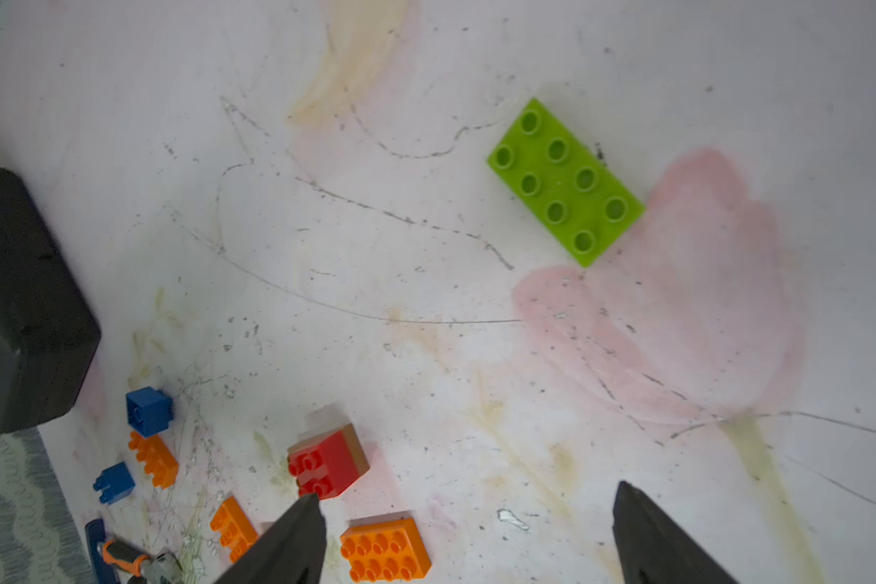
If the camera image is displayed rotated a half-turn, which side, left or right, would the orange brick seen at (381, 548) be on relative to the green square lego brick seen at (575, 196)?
right
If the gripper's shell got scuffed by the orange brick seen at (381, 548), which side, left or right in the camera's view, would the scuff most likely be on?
left
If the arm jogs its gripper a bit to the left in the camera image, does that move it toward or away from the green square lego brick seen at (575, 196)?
away from
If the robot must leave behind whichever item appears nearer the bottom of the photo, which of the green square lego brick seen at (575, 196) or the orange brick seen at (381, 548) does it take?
the green square lego brick
